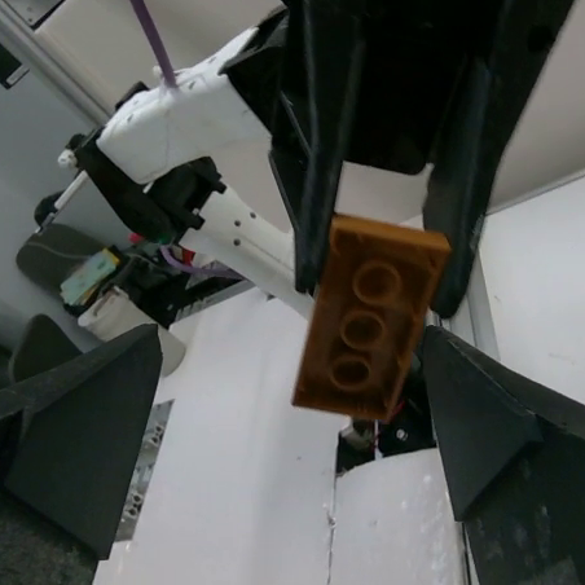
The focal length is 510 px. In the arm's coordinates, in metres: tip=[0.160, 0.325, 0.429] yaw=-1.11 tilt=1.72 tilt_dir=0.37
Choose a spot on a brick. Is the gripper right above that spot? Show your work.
Brick: at (369, 317)
Going straight down, the gripper lands at: (304, 349)
Gap right in the picture ≈ 0.023 m
Gap up in the picture ≈ 0.001 m
Picture right, in the arm's axes = (cos(yaw), sin(yaw)) = (cos(-1.11), sin(-1.11)) = (0.445, -0.896)
Picture up, in the arm's axes = (-sin(yaw), cos(yaw)) = (0.896, 0.445)
Move = gap right · picture right + gap up · picture up = 0.023 · (0.445, -0.896) + 0.001 · (0.896, 0.445) = (0.011, -0.020) m
Target = tip + move = (0.160, 0.325) + (0.011, -0.020) = (0.171, 0.305) m
Length of the move = √(0.011² + (-0.020)²) = 0.023 m
Lined up (within 0.02 m)? 0.023 ≥ 0.02, so no
